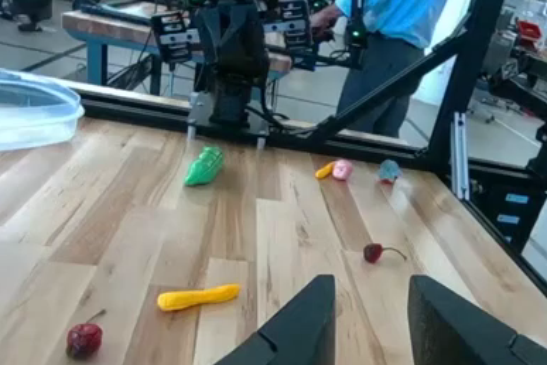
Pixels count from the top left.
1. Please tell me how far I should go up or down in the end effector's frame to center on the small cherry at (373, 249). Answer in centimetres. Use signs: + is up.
-14.2
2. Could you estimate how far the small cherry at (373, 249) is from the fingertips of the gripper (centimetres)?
38.3
